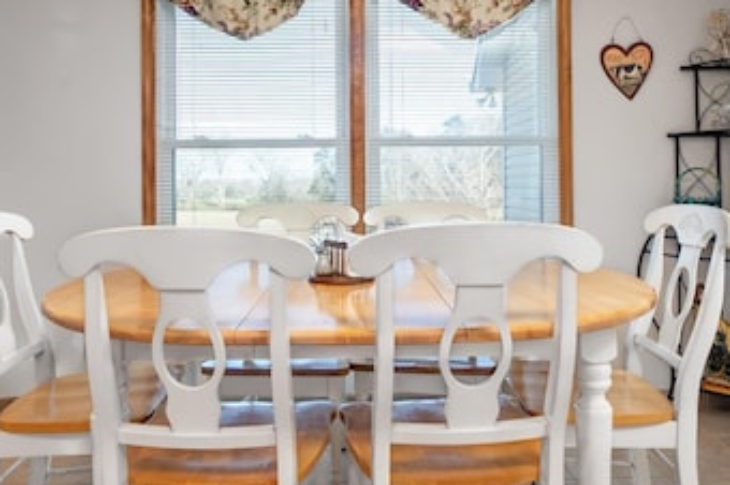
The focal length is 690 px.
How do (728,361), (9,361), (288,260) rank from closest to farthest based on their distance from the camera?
(288,260) < (9,361) < (728,361)

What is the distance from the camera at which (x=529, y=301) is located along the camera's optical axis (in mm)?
1652

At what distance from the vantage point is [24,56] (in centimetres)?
304

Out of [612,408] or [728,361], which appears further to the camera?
[728,361]

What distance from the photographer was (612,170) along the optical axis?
10.3 feet

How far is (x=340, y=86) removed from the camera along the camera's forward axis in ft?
10.2

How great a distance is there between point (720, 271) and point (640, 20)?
178cm

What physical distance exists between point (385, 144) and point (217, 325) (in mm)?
1882

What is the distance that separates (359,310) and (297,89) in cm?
180

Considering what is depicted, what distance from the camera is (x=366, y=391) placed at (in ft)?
6.81

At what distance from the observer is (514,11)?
9.92 ft

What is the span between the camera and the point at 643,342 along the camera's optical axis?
2091 millimetres

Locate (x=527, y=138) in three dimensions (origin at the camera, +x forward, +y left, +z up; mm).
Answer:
(3170, -751, 488)

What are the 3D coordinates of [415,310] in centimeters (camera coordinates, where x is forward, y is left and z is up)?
(156, -11, -15)

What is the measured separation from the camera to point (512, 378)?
2.01 m

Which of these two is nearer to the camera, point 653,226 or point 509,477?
point 509,477

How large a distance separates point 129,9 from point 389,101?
1.25m

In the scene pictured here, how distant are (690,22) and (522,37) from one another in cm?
75

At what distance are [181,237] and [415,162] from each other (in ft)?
6.65

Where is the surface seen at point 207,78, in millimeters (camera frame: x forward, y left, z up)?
(3112, 726, 760)

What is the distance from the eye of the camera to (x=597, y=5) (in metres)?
3.08

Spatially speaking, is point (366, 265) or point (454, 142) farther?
point (454, 142)

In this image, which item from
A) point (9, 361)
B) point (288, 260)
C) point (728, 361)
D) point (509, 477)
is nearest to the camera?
point (288, 260)
